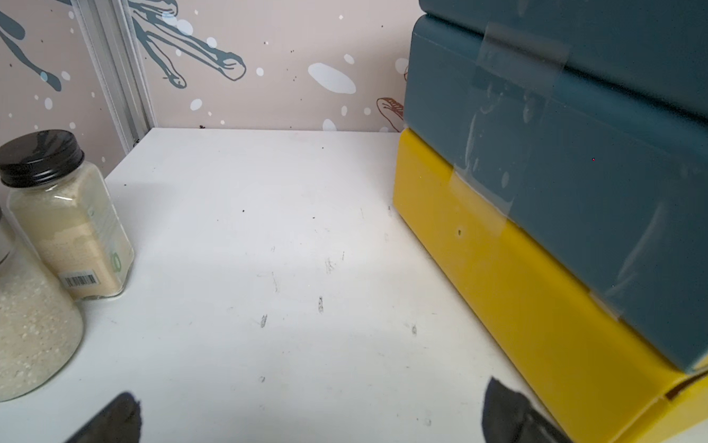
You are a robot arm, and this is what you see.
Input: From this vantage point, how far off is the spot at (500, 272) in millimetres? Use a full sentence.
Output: Looking through the camera, the spot at (500, 272) is about 217 millimetres away.
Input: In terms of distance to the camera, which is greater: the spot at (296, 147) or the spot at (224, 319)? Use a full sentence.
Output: Comparing how far the spot at (296, 147) and the spot at (224, 319) are from the camera, the farther is the spot at (296, 147).
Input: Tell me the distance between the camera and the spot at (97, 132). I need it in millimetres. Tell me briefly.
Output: The spot at (97, 132) sits 405 millimetres from the camera.
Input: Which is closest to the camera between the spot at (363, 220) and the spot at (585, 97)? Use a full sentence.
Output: Of the spot at (363, 220) and the spot at (585, 97), nearest the camera position is the spot at (585, 97).
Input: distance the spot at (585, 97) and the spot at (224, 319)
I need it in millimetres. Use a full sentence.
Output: Between the spot at (585, 97) and the spot at (224, 319), the distance is 227 millimetres.
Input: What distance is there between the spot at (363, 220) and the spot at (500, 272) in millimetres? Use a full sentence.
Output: As the crow flies, the spot at (363, 220) to the spot at (500, 272) is 130 millimetres.
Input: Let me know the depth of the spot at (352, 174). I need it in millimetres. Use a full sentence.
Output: The distance between the lens and the spot at (352, 174) is 376 millimetres.
